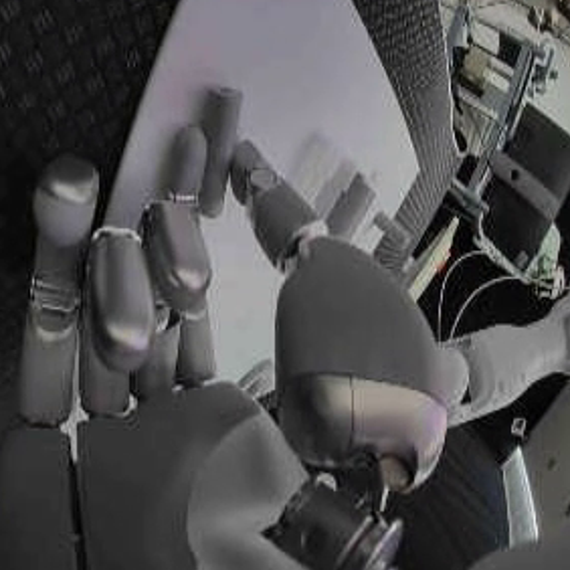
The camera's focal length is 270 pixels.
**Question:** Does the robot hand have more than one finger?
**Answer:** Yes, it has several fingers.

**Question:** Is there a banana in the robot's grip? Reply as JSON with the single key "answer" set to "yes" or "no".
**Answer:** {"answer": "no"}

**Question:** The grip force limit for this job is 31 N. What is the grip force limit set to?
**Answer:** 31 N

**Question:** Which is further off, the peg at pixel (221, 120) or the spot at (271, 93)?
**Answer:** spot at (271, 93)

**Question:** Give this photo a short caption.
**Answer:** Robot hand reaching over a pale tabletop

